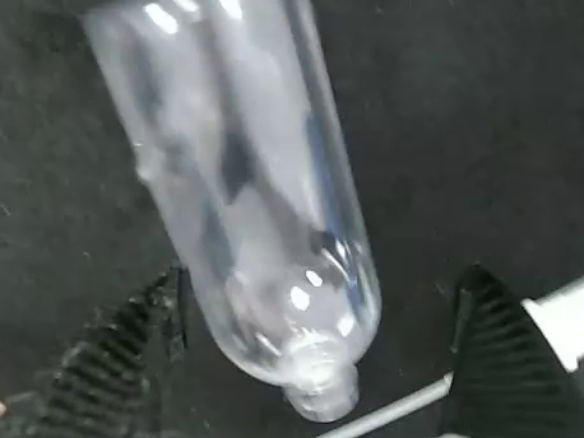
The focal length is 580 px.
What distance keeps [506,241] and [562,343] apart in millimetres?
42

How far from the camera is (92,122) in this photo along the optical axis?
14.4 centimetres

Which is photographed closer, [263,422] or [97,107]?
[97,107]

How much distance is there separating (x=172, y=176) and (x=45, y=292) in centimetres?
5.5

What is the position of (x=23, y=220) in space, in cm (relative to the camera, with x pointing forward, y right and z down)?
(15.3, -7.3, 0.1)

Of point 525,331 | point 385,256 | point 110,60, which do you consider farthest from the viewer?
point 385,256

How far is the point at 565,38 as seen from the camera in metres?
0.149

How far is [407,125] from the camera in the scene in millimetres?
154

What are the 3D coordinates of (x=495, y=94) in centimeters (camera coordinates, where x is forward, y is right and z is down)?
(15.3, 5.2, -3.2)

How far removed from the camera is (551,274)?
0.179 metres

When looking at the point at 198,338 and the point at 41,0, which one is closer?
the point at 41,0

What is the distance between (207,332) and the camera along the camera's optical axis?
0.574ft

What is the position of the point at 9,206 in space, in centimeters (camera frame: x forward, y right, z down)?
(15.1, -7.6, -0.3)

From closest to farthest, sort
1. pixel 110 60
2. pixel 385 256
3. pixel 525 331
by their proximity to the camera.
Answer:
pixel 525 331 → pixel 110 60 → pixel 385 256

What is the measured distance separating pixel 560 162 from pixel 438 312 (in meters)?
0.055

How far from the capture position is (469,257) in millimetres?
173

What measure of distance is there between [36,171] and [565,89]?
0.139 meters

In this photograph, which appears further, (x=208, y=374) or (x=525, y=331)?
(x=208, y=374)

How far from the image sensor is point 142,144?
145 mm

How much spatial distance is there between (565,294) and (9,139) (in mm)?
165

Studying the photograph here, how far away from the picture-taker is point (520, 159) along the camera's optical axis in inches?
6.36

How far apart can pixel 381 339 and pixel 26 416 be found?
0.119 metres

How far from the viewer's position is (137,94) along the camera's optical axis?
0.137 metres
